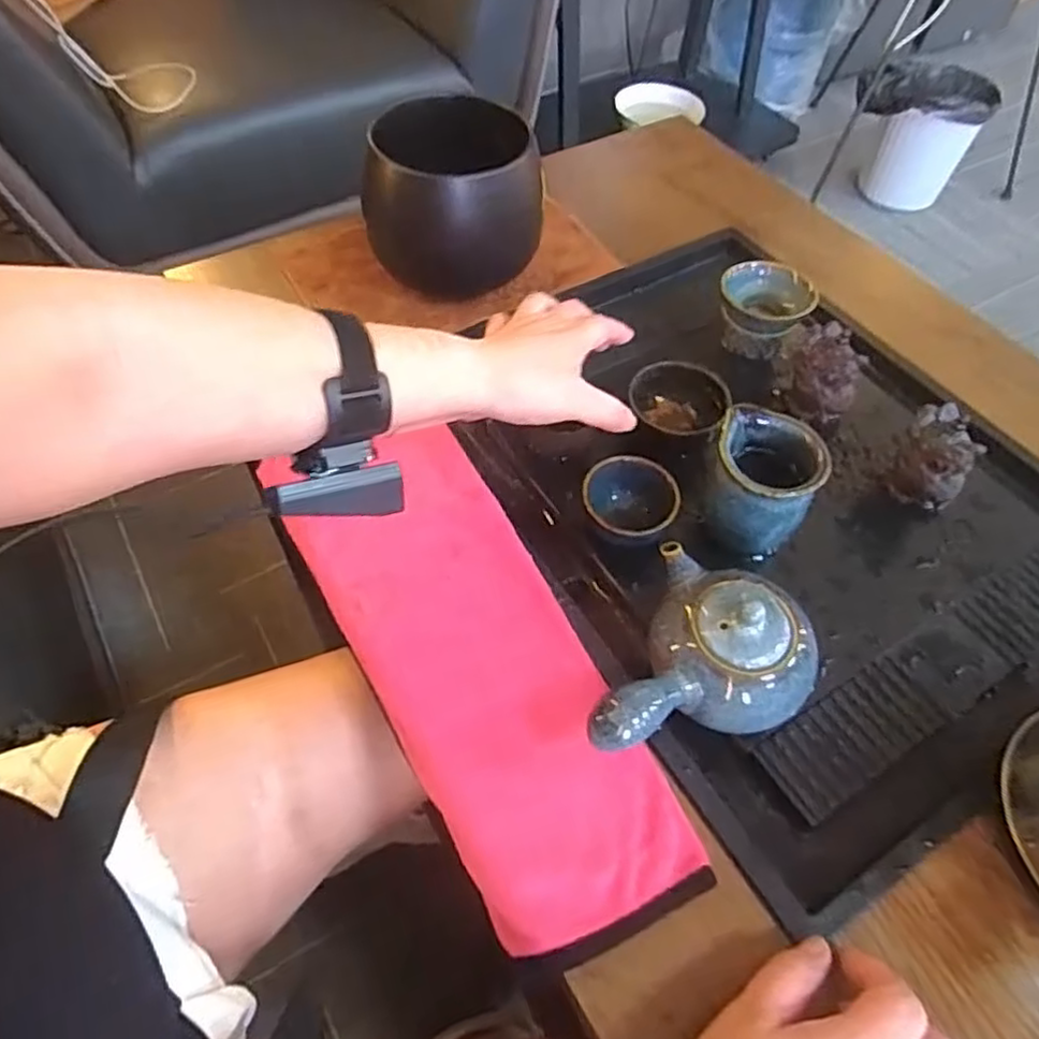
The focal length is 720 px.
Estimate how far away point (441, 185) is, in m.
0.544
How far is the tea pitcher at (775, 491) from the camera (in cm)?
47.6
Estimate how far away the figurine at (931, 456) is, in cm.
50.2
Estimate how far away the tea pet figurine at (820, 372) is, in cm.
55.0
